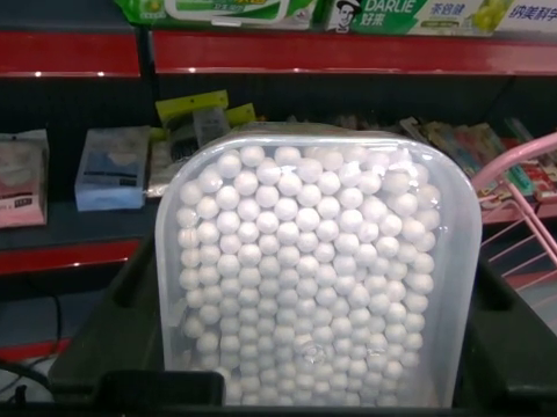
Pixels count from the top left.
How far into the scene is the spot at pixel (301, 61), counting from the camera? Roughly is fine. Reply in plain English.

It's about 43 centimetres away.

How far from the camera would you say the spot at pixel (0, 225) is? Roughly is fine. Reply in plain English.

I'd estimate 66 centimetres.

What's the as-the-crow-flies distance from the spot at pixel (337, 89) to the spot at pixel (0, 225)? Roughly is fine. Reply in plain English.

Best guess: 72 centimetres.

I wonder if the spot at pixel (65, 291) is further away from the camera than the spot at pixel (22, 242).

Yes.

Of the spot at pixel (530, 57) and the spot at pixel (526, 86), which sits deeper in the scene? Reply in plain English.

the spot at pixel (526, 86)

